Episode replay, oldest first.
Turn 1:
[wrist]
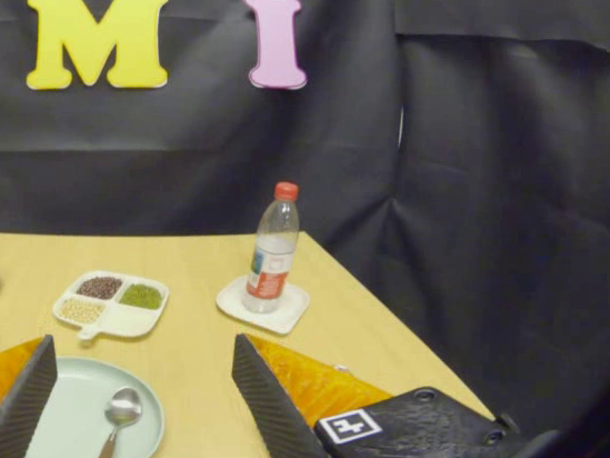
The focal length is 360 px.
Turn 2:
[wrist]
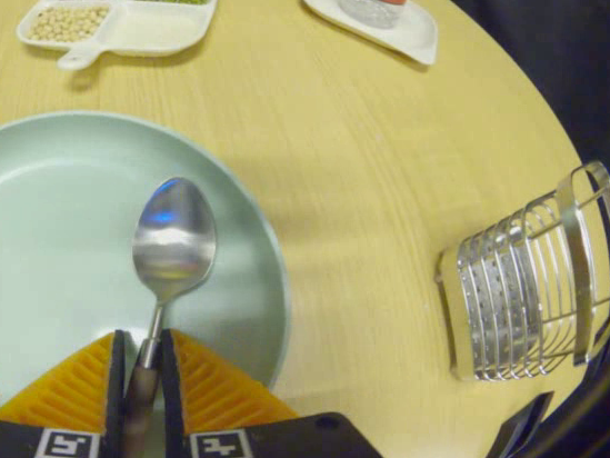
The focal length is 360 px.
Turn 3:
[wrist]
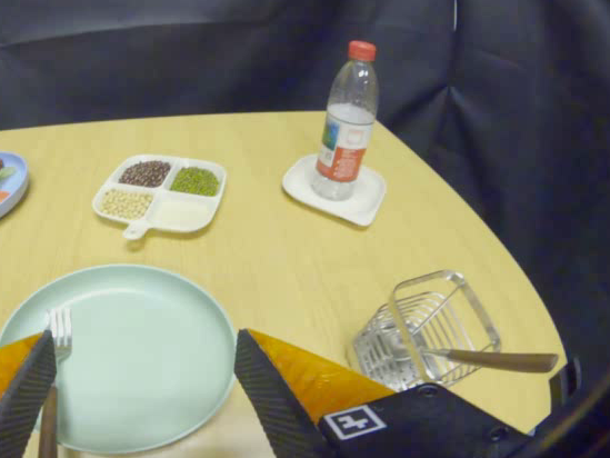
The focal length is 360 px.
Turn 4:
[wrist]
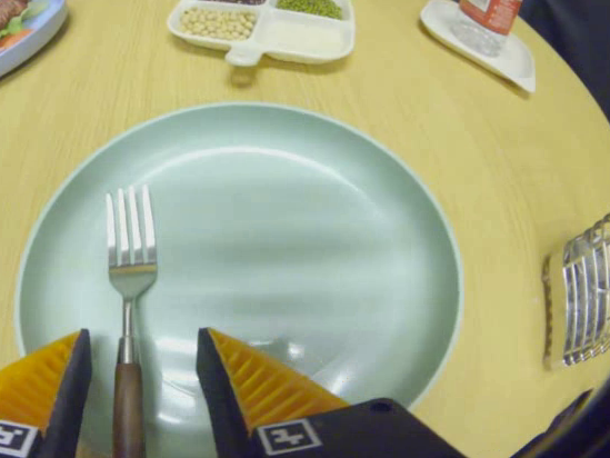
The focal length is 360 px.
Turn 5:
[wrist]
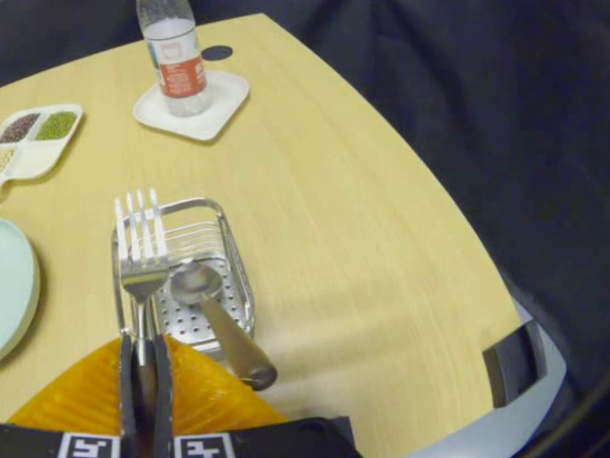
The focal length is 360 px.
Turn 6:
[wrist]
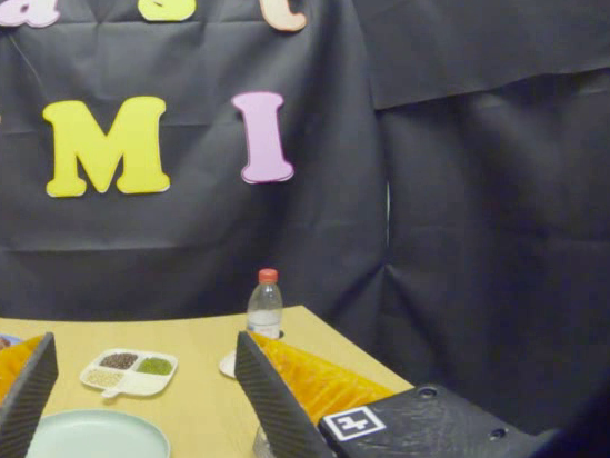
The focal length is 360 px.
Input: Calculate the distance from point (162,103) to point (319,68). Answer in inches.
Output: Around 22.2 inches
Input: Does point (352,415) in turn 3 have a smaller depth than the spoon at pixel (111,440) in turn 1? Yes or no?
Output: Yes
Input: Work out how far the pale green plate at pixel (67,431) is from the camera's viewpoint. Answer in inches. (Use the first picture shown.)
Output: Around 9.6 inches
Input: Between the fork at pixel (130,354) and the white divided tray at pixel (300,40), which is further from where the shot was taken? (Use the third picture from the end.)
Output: The white divided tray
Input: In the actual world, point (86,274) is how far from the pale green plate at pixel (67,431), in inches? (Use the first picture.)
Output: Around 13.3 inches
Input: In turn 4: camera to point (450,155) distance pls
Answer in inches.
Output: Around 9.4 inches
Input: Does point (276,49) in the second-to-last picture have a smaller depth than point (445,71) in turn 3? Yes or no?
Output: Yes
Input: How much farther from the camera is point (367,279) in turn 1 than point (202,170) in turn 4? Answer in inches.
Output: 43.0 inches
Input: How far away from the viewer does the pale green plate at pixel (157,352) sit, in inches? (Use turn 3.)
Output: Around 10.5 inches
